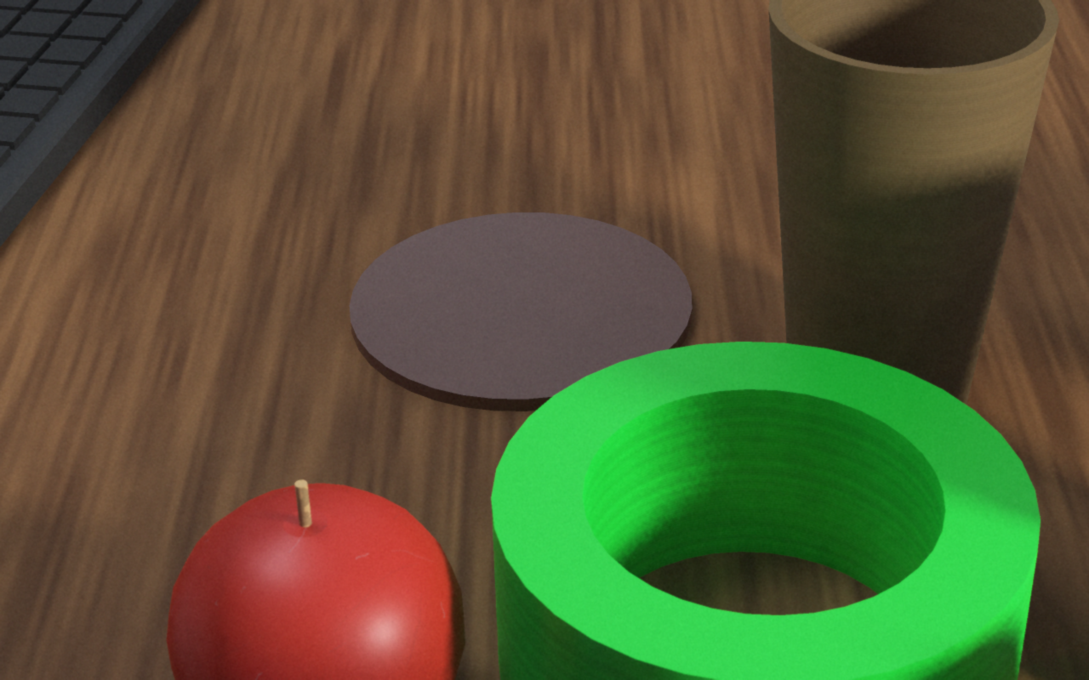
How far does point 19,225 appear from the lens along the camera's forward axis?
2.008 feet

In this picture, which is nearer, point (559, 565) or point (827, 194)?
point (559, 565)

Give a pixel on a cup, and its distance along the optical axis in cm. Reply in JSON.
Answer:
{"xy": [902, 170], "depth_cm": 45.9}

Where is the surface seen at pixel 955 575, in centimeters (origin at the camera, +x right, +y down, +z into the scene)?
(8.2, 4.7, 39.6)

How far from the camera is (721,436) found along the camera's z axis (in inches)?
18.01

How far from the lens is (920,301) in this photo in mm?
483

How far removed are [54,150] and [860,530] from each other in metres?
0.303

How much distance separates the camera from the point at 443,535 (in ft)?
1.591

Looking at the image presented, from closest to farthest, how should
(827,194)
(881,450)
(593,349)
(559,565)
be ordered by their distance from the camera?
(559,565), (881,450), (827,194), (593,349)

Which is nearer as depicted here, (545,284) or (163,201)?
(545,284)

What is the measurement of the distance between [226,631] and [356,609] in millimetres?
26

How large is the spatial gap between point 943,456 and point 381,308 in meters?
0.191

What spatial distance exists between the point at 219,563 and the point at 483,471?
0.392 ft

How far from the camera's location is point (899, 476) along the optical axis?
0.441 metres

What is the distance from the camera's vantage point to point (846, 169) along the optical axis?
46.4 cm

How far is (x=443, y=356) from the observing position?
54.1 centimetres

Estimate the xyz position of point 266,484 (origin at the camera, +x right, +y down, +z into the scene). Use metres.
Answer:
(-0.070, 0.037, 0.503)

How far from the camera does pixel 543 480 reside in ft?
1.392
